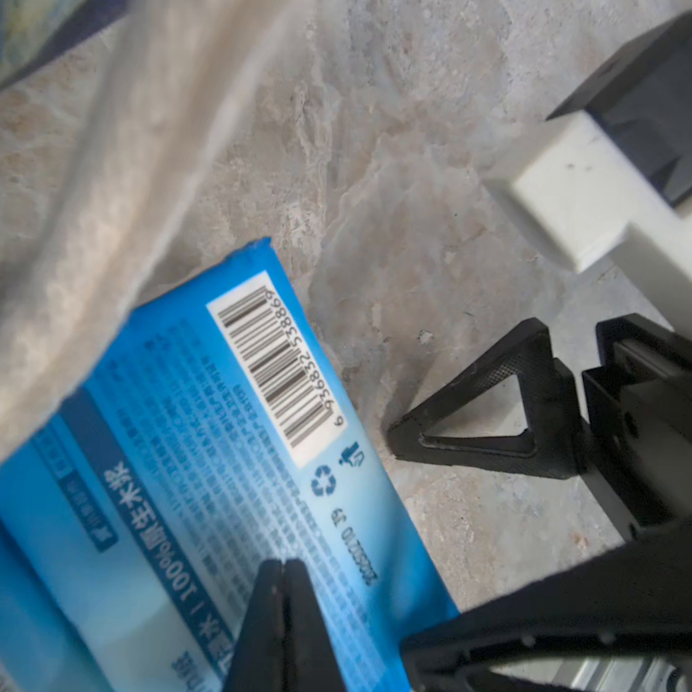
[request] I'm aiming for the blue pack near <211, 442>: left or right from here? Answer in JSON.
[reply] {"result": "left"}
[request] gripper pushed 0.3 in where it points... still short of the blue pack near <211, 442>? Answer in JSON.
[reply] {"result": true}
